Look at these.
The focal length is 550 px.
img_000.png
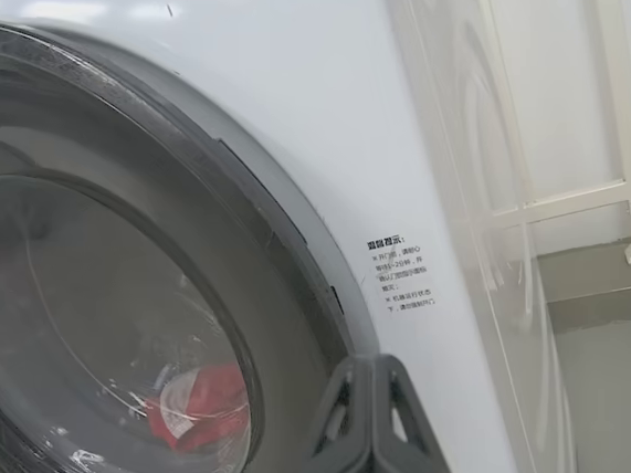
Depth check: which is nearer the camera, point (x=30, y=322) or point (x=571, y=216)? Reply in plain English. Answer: In the depth comparison of point (x=30, y=322) and point (x=571, y=216), the closer one is point (x=30, y=322).
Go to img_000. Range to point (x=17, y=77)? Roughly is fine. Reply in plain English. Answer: Point (x=17, y=77) has a depth from the camera of 32 cm.
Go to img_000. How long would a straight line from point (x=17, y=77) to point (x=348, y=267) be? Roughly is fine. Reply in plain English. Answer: distance from point (x=17, y=77) to point (x=348, y=267) is roughly 21 cm
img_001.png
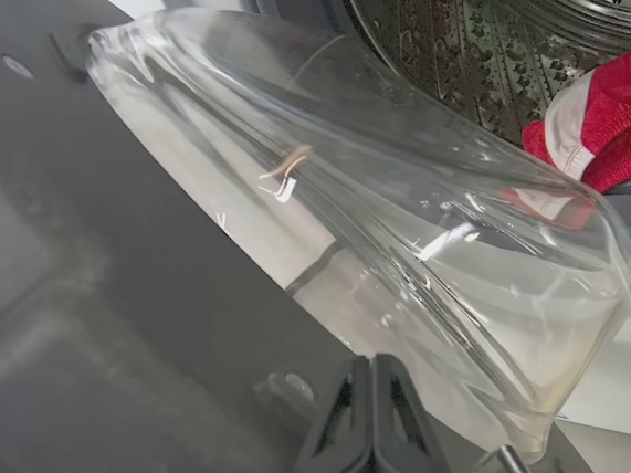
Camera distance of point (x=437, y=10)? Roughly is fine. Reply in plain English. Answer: From the lens, point (x=437, y=10) is about 58 cm away.
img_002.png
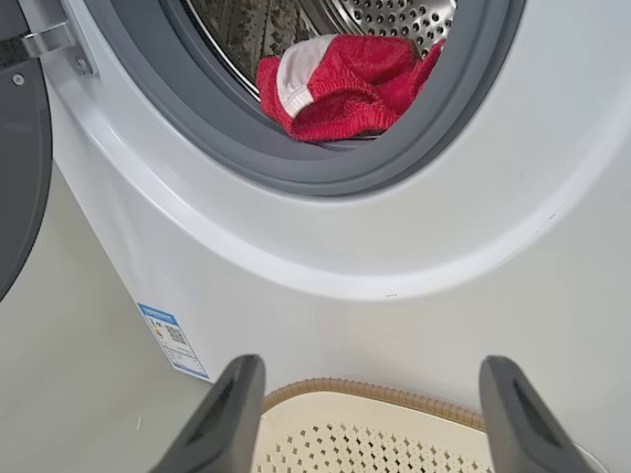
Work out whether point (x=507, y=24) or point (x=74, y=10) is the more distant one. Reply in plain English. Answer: Depth comparison of point (x=507, y=24) and point (x=74, y=10): the farther is point (x=74, y=10).
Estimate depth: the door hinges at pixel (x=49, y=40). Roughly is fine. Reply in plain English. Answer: The door hinges at pixel (x=49, y=40) sit 44 cm from the camera.
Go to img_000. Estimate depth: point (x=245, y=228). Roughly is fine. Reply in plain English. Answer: Point (x=245, y=228) appears at a camera distance of 29 cm.
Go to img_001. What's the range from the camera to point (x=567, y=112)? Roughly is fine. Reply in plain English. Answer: The camera sees point (x=567, y=112) at a depth of 40 cm.
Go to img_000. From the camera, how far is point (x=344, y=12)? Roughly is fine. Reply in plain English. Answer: Seen from the camera, point (x=344, y=12) lies at a depth of 27 cm.
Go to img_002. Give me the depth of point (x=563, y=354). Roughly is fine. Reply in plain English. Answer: The depth of point (x=563, y=354) is 33 cm.
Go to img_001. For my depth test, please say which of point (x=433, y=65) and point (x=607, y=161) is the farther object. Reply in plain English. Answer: Of point (x=433, y=65) and point (x=607, y=161), the one with the larger depth is point (x=433, y=65).
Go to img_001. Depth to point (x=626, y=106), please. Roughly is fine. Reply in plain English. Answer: Measured from the camera, point (x=626, y=106) is 37 cm away.
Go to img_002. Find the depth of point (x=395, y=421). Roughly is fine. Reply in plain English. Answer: The picture puts point (x=395, y=421) at a depth of 44 cm.
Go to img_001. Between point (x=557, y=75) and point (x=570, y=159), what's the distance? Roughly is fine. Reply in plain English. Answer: Point (x=557, y=75) and point (x=570, y=159) sit about 23 cm from each other.
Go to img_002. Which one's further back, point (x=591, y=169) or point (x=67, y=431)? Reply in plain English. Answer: As for point (x=591, y=169) and point (x=67, y=431), the farther away is point (x=67, y=431).
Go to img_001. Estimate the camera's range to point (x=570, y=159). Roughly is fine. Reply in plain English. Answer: The distance from the camera to point (x=570, y=159) is 39 cm.
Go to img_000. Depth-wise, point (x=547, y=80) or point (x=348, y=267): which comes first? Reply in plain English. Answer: Comparing point (x=547, y=80) and point (x=348, y=267), the smaller distance from the camera belongs to point (x=348, y=267).
